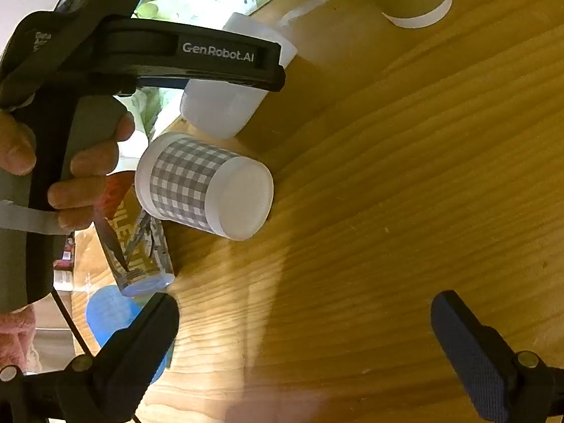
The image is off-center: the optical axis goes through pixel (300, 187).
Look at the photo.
Query: With axes x right, y down, z forward, give the vector in mm that goes from the camera to the printed cup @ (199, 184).
Result: -64, -12, 178
